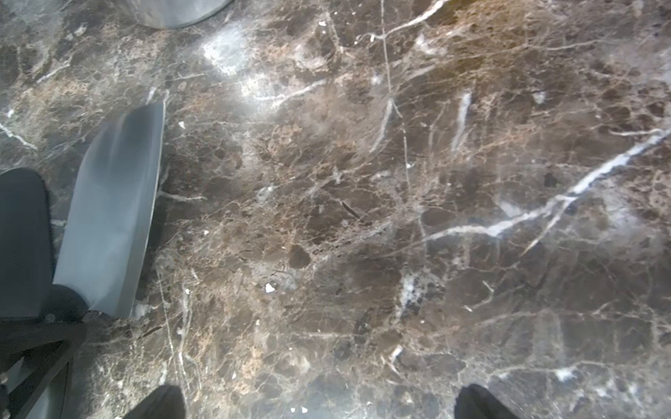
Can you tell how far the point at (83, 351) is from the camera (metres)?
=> 0.217 metres
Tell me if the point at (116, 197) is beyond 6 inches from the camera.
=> yes
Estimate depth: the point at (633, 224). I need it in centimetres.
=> 19.2 centimetres
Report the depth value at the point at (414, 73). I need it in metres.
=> 0.237 metres
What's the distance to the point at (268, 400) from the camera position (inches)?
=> 7.6 inches
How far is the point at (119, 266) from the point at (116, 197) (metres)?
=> 0.049 metres
